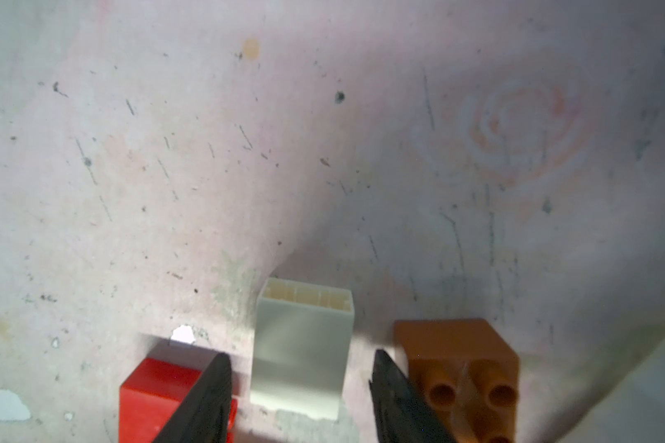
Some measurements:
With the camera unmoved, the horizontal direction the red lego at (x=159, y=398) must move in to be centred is right.
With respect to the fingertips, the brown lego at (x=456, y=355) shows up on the right side of the frame.
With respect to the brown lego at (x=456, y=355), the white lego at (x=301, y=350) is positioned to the left in the frame.
